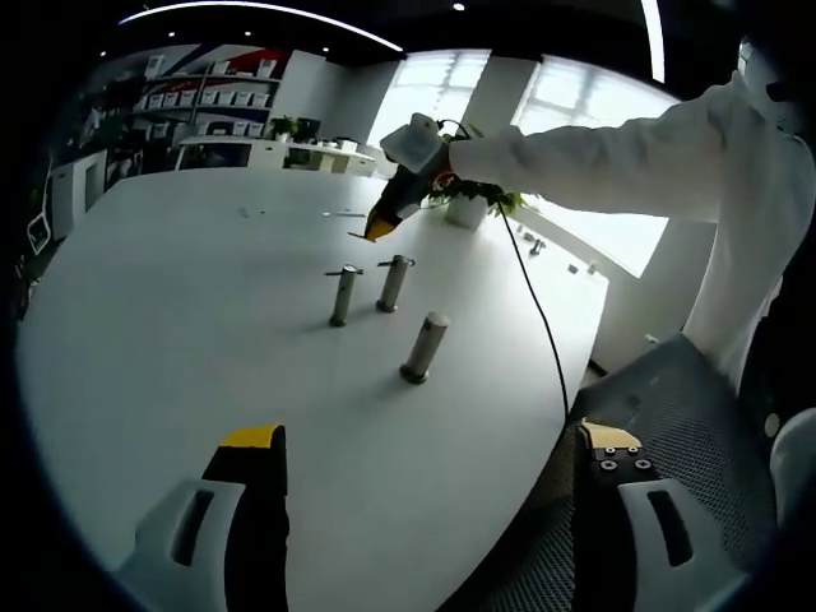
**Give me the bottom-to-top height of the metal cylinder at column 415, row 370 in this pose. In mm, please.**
66 mm

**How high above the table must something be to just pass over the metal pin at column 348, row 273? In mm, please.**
63 mm

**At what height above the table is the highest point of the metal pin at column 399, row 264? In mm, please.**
66 mm

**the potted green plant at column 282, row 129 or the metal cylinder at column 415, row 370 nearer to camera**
The metal cylinder

